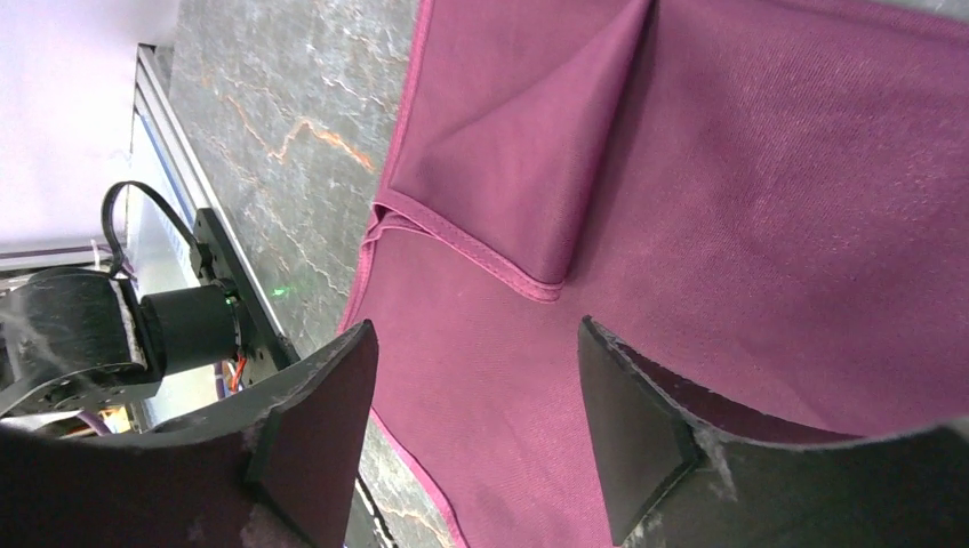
> left or right to line up w/ the cloth @ (678,166)?
right
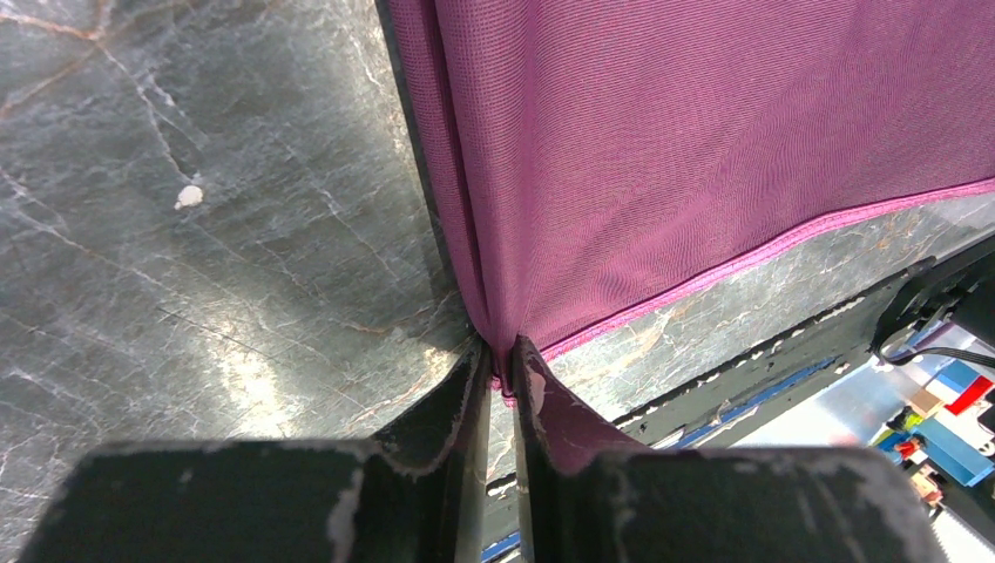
> left or right to line up w/ the cloth @ (654,134)?
right
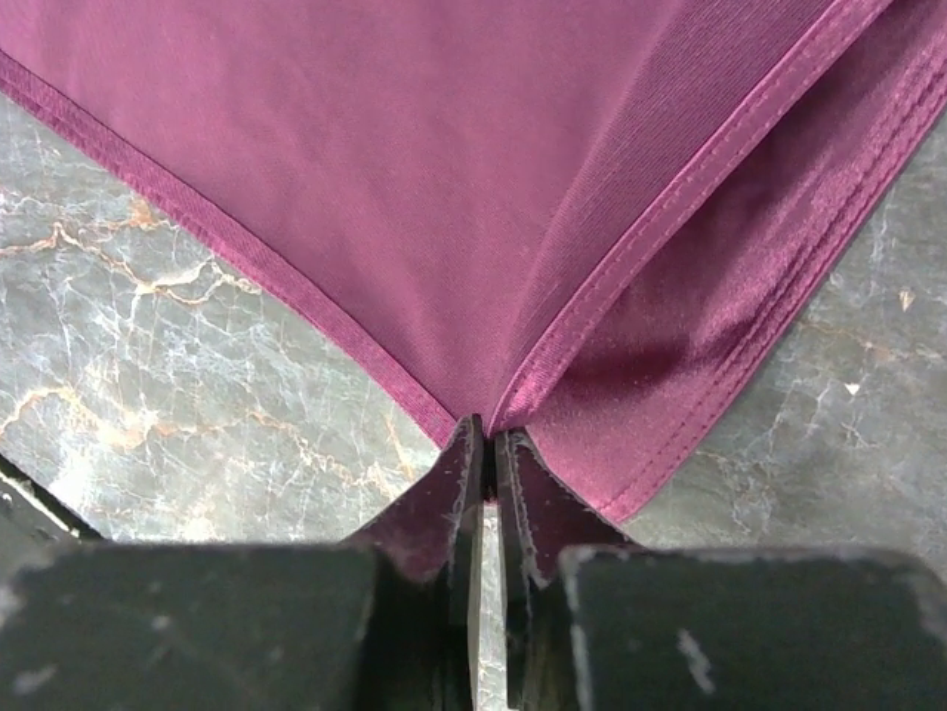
> left or right to line up w/ the cloth @ (546,191)?
right
